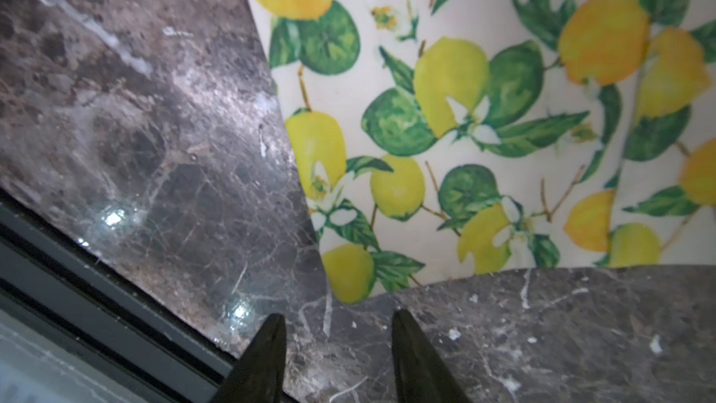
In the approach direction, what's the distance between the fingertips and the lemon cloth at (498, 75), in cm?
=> 2.2
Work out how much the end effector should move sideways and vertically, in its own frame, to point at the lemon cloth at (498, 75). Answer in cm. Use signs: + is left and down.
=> -4.7, -7.6
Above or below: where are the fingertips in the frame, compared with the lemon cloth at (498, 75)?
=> below
